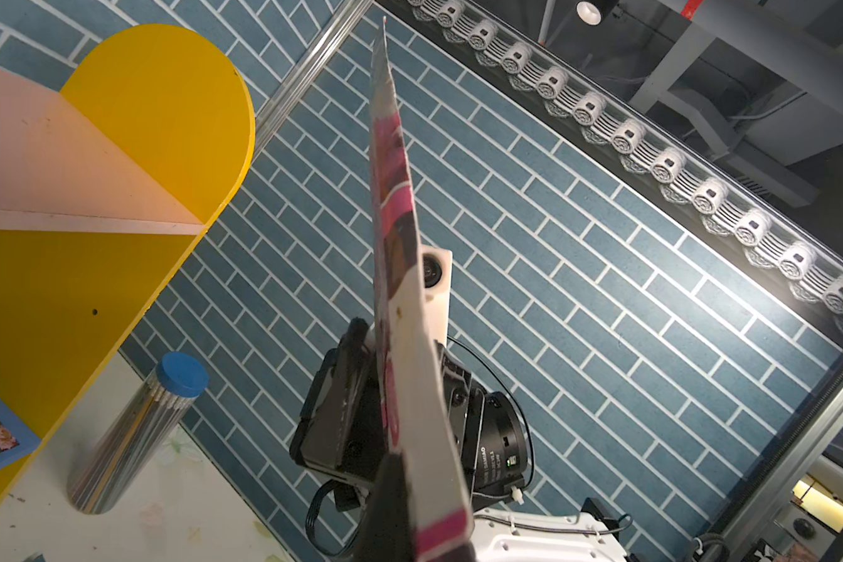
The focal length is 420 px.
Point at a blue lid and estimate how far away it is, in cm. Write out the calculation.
Position in the image: (182, 374)
Edges: (159, 361), (204, 388)
Apparent size = √((204 − 159)² + (388 − 361)²) = 52 px
Actual size ≈ 6.5 cm
Depth = focal length × actual size / apparent size = 420 × 6.5 / 52 = 52.5 cm
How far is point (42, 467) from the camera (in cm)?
54.3
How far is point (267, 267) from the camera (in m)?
0.82
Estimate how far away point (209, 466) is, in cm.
74.0
